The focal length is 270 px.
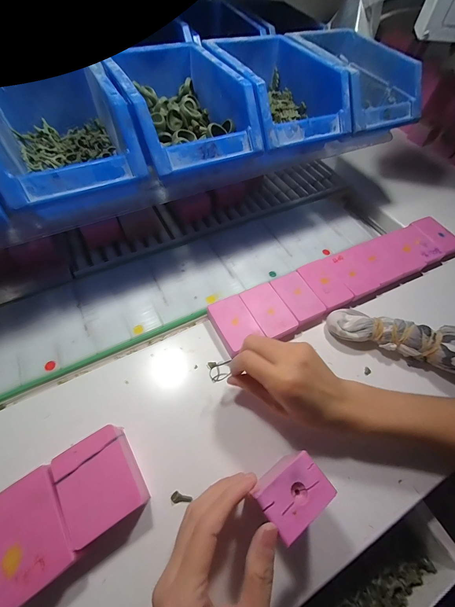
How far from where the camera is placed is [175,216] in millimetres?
432

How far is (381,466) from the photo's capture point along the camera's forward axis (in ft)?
0.830

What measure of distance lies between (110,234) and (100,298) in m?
0.102

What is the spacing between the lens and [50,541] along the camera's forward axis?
18.9 centimetres

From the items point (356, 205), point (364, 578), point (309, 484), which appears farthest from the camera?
point (356, 205)

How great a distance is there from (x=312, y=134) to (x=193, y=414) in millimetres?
344

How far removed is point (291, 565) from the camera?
0.696 ft

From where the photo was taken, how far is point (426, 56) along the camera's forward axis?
21.46 inches

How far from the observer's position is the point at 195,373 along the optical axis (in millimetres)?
294

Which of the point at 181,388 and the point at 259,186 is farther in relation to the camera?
the point at 259,186

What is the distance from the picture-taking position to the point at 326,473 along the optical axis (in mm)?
248

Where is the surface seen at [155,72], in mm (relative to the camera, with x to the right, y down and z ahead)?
(-91, -289, 332)

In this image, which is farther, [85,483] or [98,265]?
[98,265]

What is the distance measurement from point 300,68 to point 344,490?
0.489 metres

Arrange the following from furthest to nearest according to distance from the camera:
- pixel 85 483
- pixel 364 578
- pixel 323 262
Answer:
pixel 323 262
pixel 364 578
pixel 85 483

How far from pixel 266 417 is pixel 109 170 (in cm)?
28.4

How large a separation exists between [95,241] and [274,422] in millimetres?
334

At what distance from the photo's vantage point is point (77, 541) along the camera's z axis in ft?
0.627

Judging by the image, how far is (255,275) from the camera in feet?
1.197

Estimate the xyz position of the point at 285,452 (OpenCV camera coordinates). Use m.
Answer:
(0.056, 0.144, 0.257)

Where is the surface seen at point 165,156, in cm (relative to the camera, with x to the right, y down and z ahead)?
(-6.0, -14.3, 25.8)

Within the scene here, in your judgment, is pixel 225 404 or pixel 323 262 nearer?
pixel 225 404

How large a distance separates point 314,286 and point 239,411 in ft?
0.596
